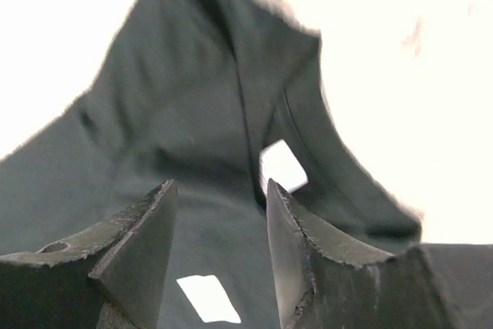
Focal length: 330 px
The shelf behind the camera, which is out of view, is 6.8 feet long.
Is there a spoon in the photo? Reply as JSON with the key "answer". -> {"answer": "no"}
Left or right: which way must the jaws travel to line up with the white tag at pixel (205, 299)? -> Relative to my fingers, the white tag at pixel (205, 299) is on my left.
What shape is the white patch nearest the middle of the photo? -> It is roughly a four-sided shape, like a tilted square.
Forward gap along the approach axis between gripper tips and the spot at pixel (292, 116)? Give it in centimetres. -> Measured along the approach axis, the fingertips are short of the spot at pixel (292, 116) by 6.7cm.
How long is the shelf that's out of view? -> 6.8 feet
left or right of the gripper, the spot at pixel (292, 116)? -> To center on the spot at pixel (292, 116), the arm must translate right.
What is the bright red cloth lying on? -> The cloth is dark grey rather than bright red, and it lies on a pale surface.
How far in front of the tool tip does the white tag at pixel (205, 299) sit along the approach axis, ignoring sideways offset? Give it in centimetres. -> Along the gripper's pointing direction, the white tag at pixel (205, 299) lies ahead of the fingertips by 0.9cm.
